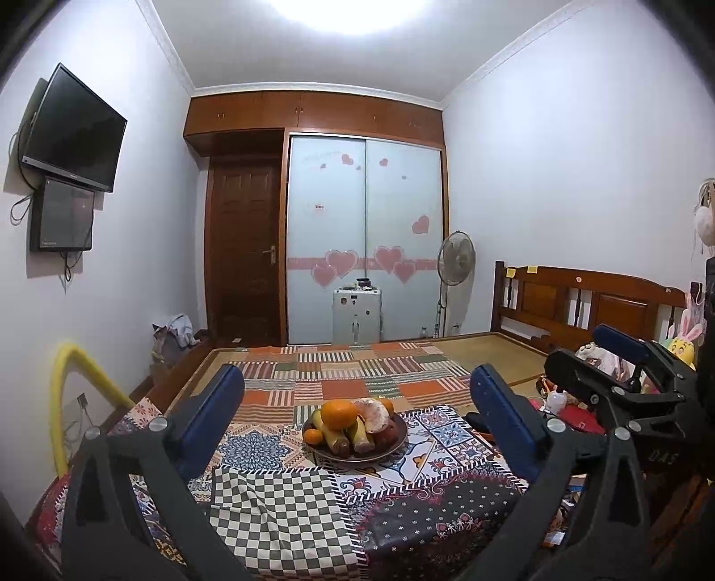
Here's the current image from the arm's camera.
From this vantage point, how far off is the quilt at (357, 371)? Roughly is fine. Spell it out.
One hundred twenty-two centimetres.
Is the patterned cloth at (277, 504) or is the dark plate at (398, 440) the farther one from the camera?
The dark plate.
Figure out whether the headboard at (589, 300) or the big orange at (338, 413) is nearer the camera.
The big orange.
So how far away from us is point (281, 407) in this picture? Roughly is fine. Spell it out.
Eighty-eight centimetres.
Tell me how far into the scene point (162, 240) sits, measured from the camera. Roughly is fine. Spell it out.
One hundred eighty centimetres.
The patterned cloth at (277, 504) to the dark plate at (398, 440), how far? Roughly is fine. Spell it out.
Twenty-four centimetres.
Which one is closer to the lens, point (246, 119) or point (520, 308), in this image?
Point (520, 308).
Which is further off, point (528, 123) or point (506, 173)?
Point (506, 173).
